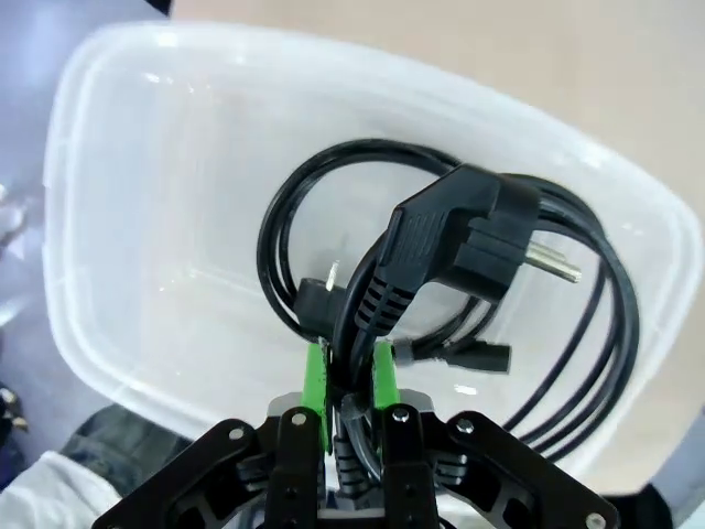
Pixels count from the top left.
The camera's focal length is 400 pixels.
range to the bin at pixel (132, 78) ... 17.2cm
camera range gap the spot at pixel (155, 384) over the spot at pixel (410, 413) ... 11.3cm
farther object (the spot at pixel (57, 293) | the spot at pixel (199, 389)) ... the spot at pixel (199, 389)
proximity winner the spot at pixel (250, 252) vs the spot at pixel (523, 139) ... the spot at pixel (523, 139)
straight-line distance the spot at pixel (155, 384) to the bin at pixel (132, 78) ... 17.7cm
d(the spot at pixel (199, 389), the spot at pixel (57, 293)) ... 10.8cm
